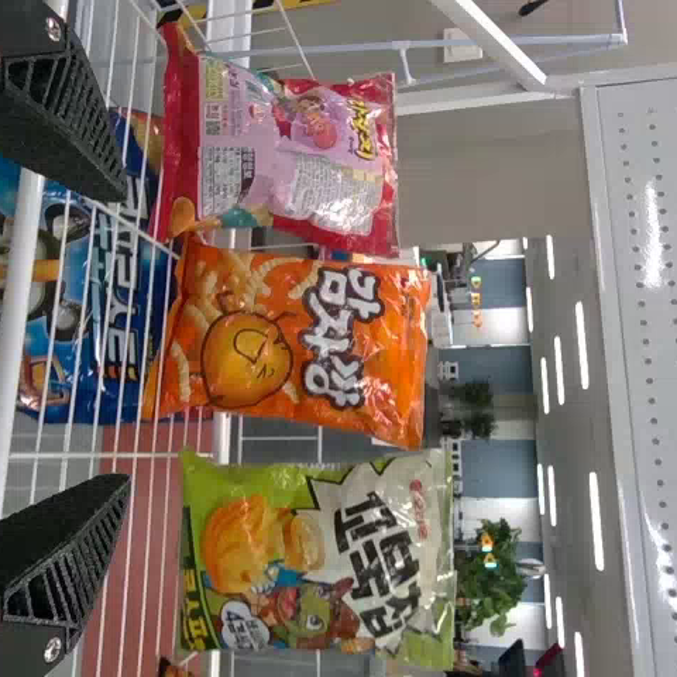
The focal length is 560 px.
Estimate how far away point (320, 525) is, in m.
0.43
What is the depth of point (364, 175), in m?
0.49
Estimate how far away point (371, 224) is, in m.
0.52
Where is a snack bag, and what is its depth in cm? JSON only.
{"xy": [315, 342], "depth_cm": 44.4}
